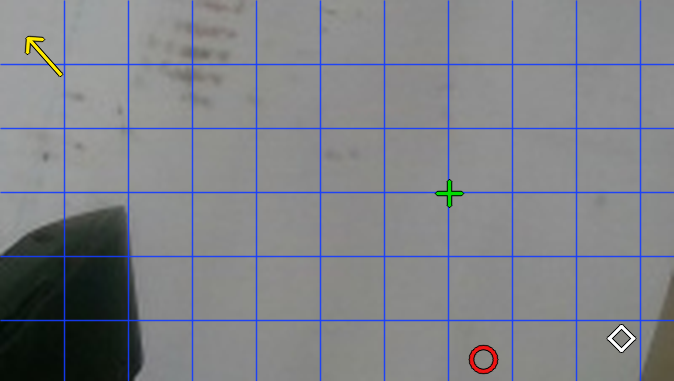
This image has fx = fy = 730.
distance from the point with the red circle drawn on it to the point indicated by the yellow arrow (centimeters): 26.2
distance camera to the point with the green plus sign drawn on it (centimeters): 33.0
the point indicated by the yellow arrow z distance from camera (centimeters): 35.6
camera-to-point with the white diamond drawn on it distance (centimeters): 31.9
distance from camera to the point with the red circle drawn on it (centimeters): 32.6
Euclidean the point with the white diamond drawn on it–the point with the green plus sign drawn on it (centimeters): 10.0
